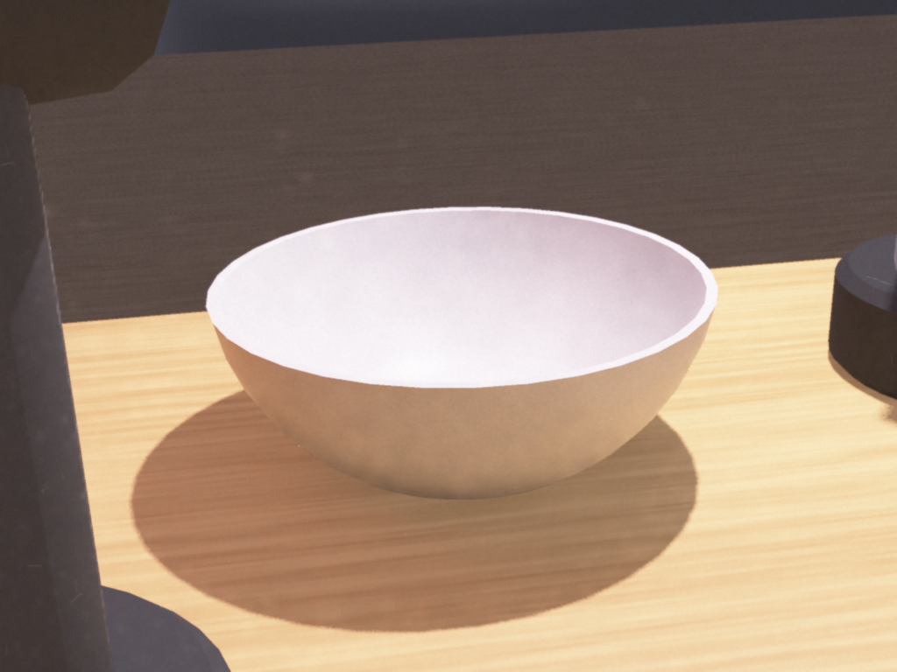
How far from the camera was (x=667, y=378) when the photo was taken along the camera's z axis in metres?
0.340

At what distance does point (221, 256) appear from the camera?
8.000 feet

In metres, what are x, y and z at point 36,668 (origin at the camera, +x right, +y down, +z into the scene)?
(-0.065, 0.053, 0.206)

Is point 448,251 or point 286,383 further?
point 448,251

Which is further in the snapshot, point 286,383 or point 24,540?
point 286,383

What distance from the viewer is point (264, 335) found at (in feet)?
1.317

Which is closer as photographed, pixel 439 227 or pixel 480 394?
pixel 480 394

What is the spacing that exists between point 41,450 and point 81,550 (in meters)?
0.024

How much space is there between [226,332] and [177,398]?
3.86 inches

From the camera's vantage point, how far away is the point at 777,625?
311 mm

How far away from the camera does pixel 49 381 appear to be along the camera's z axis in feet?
0.658

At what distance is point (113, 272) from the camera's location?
2.371m

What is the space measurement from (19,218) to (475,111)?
11.046 feet

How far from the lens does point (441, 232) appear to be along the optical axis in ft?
1.458

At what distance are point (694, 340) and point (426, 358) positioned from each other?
11.7 cm

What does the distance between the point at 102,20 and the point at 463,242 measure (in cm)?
26.9

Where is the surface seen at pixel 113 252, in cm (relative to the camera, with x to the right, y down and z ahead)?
(-64.0, -16.0, 247.8)

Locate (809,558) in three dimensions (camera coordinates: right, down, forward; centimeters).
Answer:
(9.4, 5.8, 33.7)

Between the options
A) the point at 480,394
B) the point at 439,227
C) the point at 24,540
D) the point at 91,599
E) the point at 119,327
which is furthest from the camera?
the point at 119,327

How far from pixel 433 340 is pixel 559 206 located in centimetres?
226.7

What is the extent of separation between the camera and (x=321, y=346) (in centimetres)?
42.1

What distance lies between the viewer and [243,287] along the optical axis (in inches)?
15.64

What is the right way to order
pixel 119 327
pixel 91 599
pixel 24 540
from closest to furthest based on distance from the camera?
pixel 24 540, pixel 91 599, pixel 119 327
